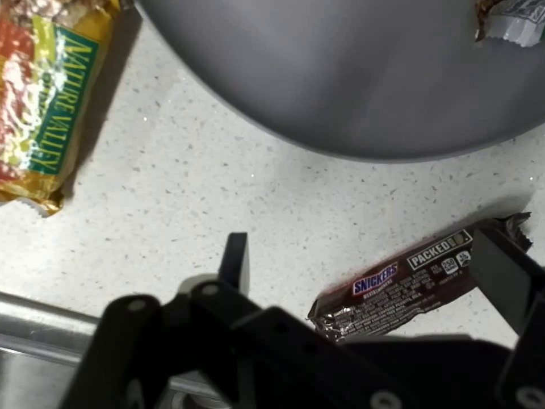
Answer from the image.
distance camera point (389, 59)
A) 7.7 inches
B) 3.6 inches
A) 7.7 inches
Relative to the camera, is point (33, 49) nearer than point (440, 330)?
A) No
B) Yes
B) Yes
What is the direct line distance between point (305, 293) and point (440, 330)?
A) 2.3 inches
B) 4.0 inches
B) 4.0 inches
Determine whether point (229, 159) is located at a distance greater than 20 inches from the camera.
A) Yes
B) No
B) No
